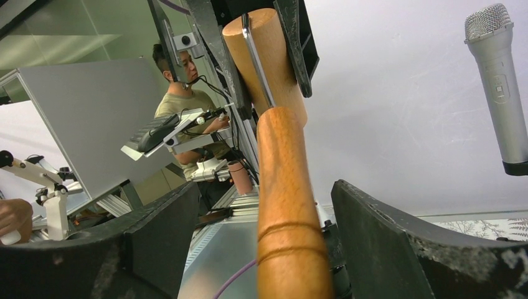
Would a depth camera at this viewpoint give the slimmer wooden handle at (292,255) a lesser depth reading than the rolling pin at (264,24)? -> Yes
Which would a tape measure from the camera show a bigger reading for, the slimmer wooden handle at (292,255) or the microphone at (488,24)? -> The microphone
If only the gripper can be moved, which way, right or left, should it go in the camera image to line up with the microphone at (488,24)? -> Right
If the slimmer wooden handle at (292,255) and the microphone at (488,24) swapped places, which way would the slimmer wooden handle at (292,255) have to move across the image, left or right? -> Right
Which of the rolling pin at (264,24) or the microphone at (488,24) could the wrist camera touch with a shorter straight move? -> The rolling pin
